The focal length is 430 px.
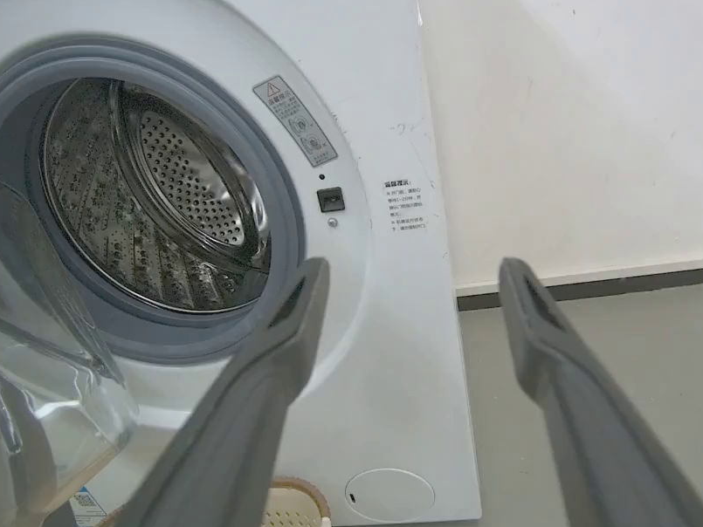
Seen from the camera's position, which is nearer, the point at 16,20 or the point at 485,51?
the point at 16,20

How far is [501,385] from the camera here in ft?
2.564

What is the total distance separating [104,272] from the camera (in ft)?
1.886

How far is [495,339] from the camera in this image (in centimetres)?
89.3

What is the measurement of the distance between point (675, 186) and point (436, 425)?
0.704 metres

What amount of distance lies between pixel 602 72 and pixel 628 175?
209 mm

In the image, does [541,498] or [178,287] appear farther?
[178,287]

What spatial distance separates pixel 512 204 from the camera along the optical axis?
0.845m

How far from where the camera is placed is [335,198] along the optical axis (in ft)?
1.281

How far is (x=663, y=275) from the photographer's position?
2.823 ft

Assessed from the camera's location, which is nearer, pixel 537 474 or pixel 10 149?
pixel 10 149

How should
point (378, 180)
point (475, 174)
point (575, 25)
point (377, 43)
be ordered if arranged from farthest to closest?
point (475, 174) → point (575, 25) → point (378, 180) → point (377, 43)

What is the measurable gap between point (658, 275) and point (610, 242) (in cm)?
14.4

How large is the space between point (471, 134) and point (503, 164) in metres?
0.089

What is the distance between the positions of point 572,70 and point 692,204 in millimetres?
379

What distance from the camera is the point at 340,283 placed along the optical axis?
0.430 m

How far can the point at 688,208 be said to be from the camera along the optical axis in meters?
0.785

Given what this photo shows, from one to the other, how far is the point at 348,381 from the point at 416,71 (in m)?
0.316

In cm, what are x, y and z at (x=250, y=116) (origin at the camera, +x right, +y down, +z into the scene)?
(-8.6, -12.6, 37.6)

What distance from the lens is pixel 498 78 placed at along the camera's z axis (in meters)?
0.739

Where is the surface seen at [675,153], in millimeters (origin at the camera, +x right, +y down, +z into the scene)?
(621, -211, 742)

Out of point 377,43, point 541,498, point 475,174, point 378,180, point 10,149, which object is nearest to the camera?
point 377,43

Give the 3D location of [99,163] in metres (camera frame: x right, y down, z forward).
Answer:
(-0.387, -0.155, 0.701)
